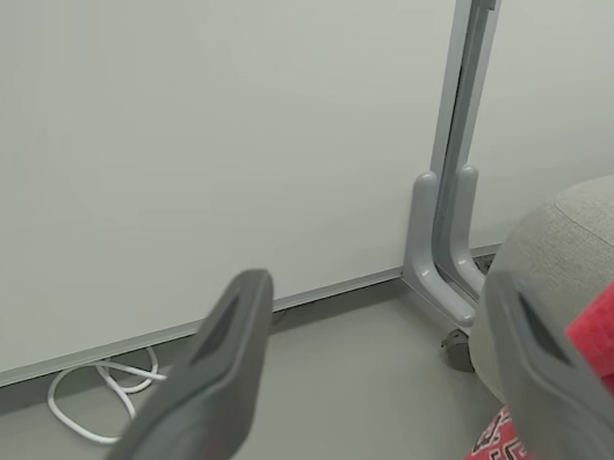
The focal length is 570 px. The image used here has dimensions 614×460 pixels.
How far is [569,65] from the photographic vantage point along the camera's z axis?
32.88 inches

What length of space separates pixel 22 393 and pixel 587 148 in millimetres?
946

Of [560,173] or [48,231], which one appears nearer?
[48,231]

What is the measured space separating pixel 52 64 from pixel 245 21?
0.188 metres

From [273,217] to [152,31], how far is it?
0.864 ft

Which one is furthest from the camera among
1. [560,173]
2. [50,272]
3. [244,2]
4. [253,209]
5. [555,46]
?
[560,173]

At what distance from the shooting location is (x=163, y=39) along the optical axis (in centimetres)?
59.2

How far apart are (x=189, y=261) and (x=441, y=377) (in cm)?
38.3

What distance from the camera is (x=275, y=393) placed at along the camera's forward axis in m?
0.767

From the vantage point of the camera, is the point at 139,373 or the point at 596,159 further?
the point at 596,159

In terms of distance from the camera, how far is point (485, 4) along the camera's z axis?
28.62 inches

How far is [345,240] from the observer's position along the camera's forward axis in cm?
81.9

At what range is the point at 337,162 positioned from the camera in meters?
0.749

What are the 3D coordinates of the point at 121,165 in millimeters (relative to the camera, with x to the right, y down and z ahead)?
(-192, -68, 636)

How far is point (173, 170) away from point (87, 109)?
108mm

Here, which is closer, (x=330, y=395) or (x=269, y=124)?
(x=269, y=124)

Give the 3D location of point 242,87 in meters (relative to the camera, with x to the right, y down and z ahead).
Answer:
(-0.069, -0.157, 0.647)

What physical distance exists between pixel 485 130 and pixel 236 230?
0.401 m

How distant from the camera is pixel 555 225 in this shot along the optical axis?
1.743 ft

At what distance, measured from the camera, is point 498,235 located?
97.1 centimetres

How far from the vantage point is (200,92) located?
63.2cm

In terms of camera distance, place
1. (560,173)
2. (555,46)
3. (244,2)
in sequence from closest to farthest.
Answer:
(244,2), (555,46), (560,173)

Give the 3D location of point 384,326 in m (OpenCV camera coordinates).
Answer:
(0.124, 0.153, 0.889)
